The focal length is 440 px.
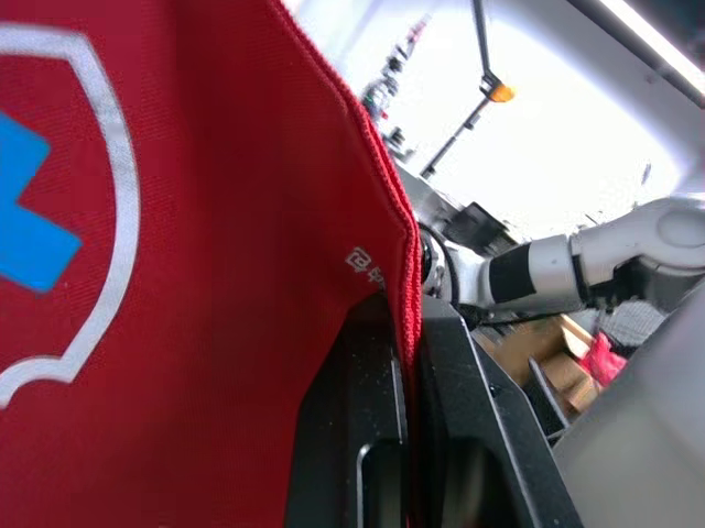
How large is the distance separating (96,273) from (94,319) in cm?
1.2

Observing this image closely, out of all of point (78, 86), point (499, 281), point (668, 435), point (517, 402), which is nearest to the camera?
point (517, 402)

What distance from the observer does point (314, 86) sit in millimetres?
80

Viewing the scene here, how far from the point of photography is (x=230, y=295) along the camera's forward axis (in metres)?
0.11

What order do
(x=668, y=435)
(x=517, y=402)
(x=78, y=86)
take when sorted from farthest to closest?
1. (x=668, y=435)
2. (x=78, y=86)
3. (x=517, y=402)

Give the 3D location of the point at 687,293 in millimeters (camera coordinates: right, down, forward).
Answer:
(223, 18, 283)

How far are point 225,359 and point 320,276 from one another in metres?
0.03

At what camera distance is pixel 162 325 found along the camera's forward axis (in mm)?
108

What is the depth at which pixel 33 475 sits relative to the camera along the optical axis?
0.358 feet

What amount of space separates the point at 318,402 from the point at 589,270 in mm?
329

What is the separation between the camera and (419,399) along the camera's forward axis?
0.222ft

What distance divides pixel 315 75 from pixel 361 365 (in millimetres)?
53

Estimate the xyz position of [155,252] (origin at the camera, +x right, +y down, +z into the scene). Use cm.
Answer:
(-4.9, -0.4, 10.6)

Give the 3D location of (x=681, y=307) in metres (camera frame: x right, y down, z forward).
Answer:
(0.213, 0.027, 0.276)

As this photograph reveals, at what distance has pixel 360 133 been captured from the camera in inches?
2.98

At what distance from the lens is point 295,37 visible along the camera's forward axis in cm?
8.0

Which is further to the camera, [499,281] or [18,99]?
[499,281]

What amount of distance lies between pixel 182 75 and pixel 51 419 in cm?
9.4

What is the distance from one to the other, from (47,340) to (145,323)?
0.03 meters

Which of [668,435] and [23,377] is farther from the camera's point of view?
[668,435]

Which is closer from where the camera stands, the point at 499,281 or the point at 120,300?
the point at 120,300

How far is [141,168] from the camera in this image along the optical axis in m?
0.10

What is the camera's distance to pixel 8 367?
4.26 inches
